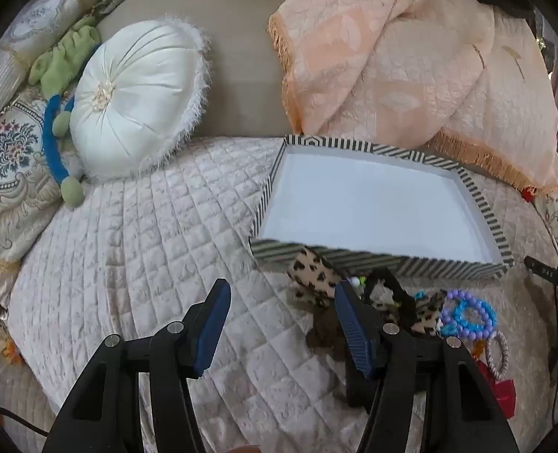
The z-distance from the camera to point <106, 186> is 0.372m.
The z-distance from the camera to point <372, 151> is 0.344m.
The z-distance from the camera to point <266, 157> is 0.385m.
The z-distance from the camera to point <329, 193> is 0.301m.
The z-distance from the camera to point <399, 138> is 0.356m.
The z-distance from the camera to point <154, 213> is 0.306m.
